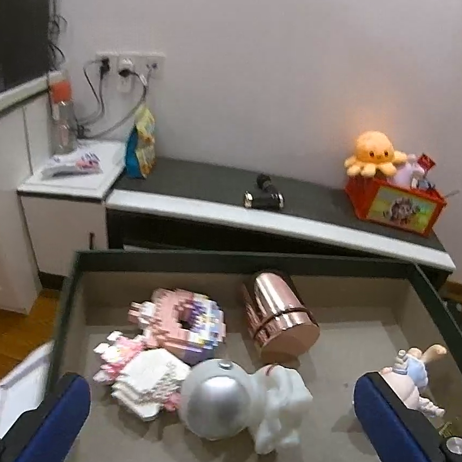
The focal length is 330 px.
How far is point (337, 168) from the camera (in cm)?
115.6
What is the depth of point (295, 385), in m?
0.169
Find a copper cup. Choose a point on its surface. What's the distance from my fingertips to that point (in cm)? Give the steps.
Where the fingertips would meet: at (218, 368), depth ≈ 13.1 cm
Copper cup: at (282, 329), depth ≈ 20.8 cm
Ahead = object depth - fingertip depth = 20.8 - 13.1 = 7.7 cm
Right of the fingertips ≈ 4.1 cm
Down from the fingertips ≈ -0.4 cm
Straight-line distance = √(ahead² + right² + down²) = √(7.7² + 4.1² + (-0.4)²) = 8.7 cm
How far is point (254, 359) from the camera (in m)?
0.234
